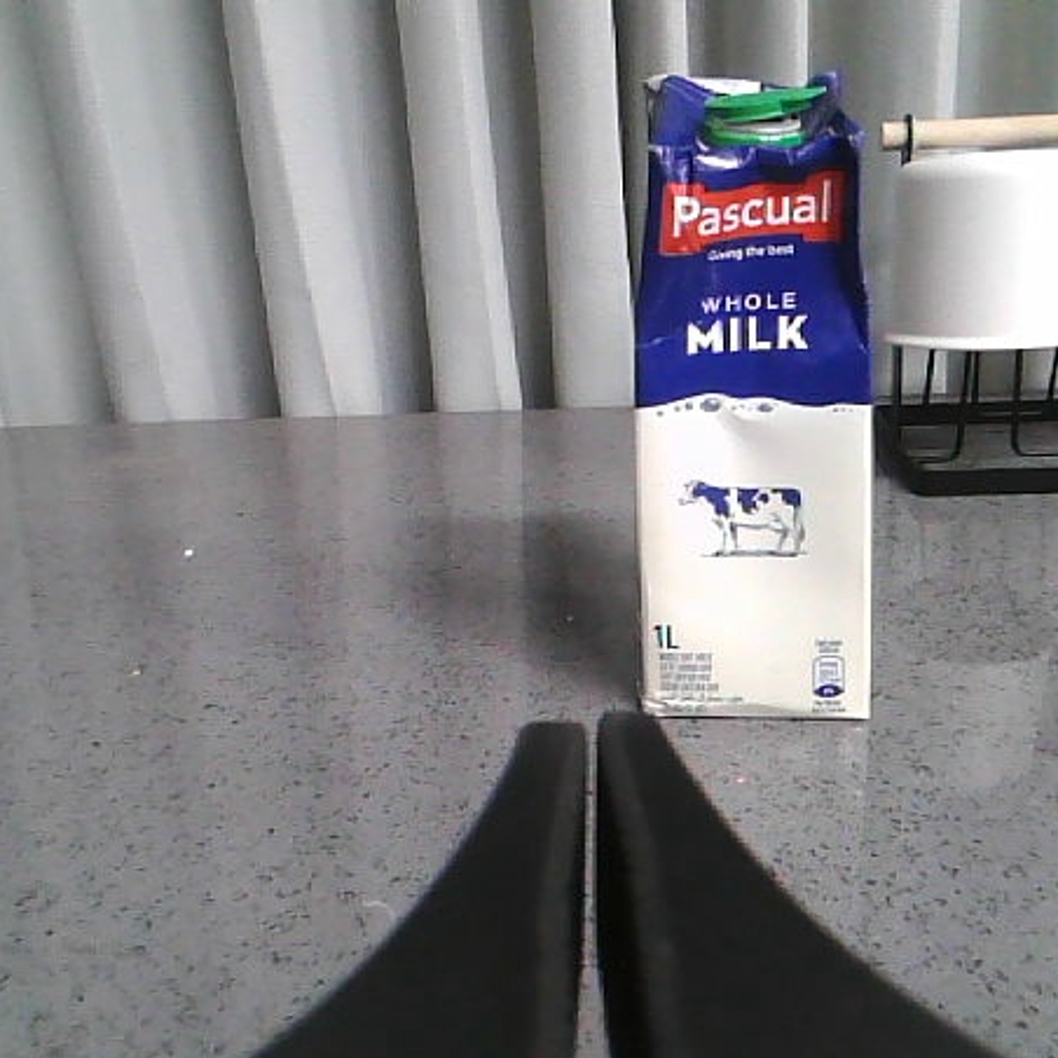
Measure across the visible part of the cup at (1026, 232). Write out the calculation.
Real size ≈ 8.8 cm
Opposite edges: (1026, 150), (1026, 347)
Size in pixels = 347 − 150 = 197 px
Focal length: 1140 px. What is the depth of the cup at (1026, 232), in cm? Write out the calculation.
Depth = focal length × real size ÷ size in pixels = 1140 × 8.8 ÷ 197 = 50.9 cm
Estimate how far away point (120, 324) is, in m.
0.766
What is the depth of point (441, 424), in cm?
75.7
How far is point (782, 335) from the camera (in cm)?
34.4
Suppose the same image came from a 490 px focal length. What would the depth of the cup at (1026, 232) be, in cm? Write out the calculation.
Depth = focal length × real size ÷ size in pixels = 490 × 8.8 ÷ 197 = 21.9 cm
